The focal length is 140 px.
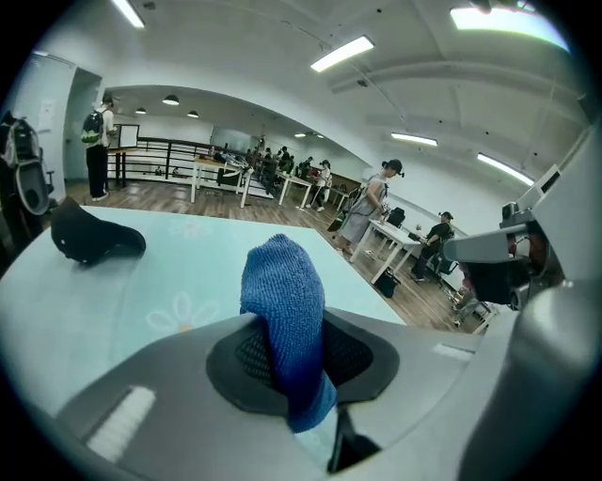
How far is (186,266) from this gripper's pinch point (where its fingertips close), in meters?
0.333

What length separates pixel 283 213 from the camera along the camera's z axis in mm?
3001

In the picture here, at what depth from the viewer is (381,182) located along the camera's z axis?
1617 mm

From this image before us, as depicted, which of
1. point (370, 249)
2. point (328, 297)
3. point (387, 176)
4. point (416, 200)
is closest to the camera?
point (328, 297)

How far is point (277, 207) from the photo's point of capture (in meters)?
3.221

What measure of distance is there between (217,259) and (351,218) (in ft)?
5.926

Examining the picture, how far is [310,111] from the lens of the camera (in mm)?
2777

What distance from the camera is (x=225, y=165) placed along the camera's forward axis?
1932mm

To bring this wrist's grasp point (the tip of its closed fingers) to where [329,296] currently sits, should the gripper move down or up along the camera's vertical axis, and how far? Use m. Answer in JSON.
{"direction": "down", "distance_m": 0.111}

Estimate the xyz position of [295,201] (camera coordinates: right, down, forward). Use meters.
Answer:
(-0.126, -1.134, 4.332)

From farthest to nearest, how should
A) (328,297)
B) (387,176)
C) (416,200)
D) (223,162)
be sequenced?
(416,200) > (223,162) > (387,176) > (328,297)

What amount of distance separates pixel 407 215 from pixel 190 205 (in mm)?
5577

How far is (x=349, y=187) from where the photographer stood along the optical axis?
5194 millimetres

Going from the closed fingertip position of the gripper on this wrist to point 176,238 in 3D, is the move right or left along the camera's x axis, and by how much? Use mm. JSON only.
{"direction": "left", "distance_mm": 376}

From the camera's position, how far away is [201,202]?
2.140 meters

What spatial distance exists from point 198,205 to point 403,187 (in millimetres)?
5444

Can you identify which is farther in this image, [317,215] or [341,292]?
[317,215]

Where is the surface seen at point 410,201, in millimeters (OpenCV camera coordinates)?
(3474, -1142, 3721)

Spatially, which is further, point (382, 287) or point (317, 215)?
point (317, 215)

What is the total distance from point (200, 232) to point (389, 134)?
212.06 inches

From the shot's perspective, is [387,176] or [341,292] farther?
[387,176]

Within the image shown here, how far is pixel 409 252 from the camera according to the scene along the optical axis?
6.673ft

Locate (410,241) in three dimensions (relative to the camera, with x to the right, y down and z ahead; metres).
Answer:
(1.486, 0.056, 1.622)

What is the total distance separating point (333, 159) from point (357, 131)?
1864 mm

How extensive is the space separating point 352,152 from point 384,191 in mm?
3141

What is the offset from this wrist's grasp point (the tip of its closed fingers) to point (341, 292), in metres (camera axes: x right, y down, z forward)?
(0.119, 0.113, 0.293)

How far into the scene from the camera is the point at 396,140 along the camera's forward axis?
3502 mm
